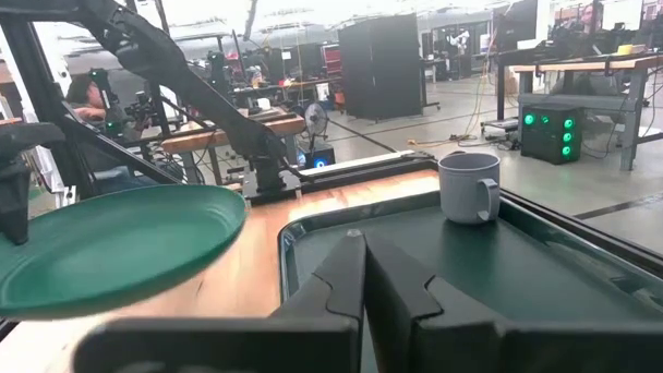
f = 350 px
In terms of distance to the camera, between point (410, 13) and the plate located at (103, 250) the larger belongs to point (410, 13).
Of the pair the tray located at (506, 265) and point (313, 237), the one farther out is point (313, 237).
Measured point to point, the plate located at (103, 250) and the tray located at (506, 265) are 470 millimetres apart.
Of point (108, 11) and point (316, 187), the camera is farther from point (316, 187).
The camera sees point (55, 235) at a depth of 386 millimetres.
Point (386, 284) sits 76 millimetres from the camera.
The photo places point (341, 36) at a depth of 5068 millimetres.
